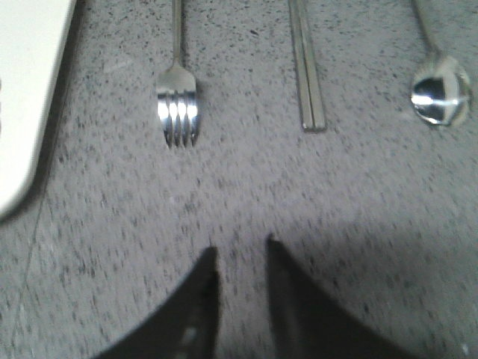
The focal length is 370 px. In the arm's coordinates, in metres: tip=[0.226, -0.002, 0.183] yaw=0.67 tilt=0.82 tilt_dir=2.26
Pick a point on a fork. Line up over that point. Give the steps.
Fork: at (176, 82)
Going straight down, the gripper lands at: (249, 304)
Gap right in the image: about -0.042 m
Gap up in the image: about 0.129 m
Image right, in the arm's axes = (cos(yaw), sin(yaw)) = (cos(0.67), sin(0.67)) = (0.784, 0.621)
Image up, in the arm's axes = (-sin(yaw), cos(yaw)) = (-0.621, 0.784)
Move = gap right * image right + gap up * image up = -0.042 * (0.784, 0.621) + 0.129 * (-0.621, 0.784) = (-0.113, 0.075) m
New position = tip + move = (0.226, -0.002) + (-0.113, 0.075) = (0.113, 0.073) m
Distance to move = sqrt((-0.113)^2 + 0.075^2) = 0.136 m
Lined up before moving (within 0.02 m)? 0.136 >= 0.02, so no
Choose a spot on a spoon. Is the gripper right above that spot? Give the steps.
Spoon: at (441, 96)
Going straight down, the gripper lands at: (249, 304)
Gap right in the image: about 0.123 m
Gap up in the image: about 0.121 m
Image right, in the arm's axes = (cos(yaw), sin(yaw)) = (cos(0.67), sin(0.67)) = (0.784, 0.621)
Image up, in the arm's axes = (-sin(yaw), cos(yaw)) = (-0.621, 0.784)
Move = gap right * image right + gap up * image up = 0.123 * (0.784, 0.621) + 0.121 * (-0.621, 0.784) = (0.021, 0.171) m
New position = tip + move = (0.226, -0.002) + (0.021, 0.171) = (0.247, 0.169) m
Distance to move = sqrt(0.021^2 + 0.171^2) = 0.172 m
Lined up (within 0.02 m)? 0.172 >= 0.02, so no
